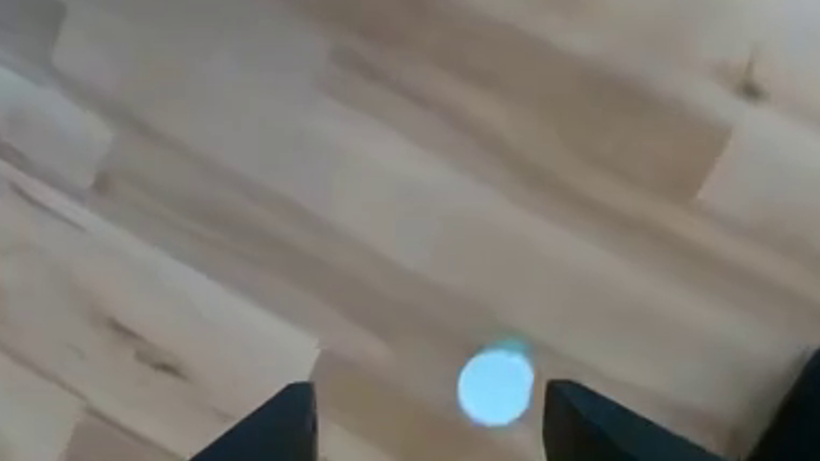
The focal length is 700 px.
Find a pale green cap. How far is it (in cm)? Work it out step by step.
Location: (493, 386)
Endpoints: (457, 383), (532, 383)
Apparent size = 532 - 457 = 75 px
True size ~ 2.7 cm
Distance = focal length * true size / apparent size = 700 * 2.7 / 75 = 25.2 cm
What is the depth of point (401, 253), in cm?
32.1
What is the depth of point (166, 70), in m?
0.339
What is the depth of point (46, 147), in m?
0.359
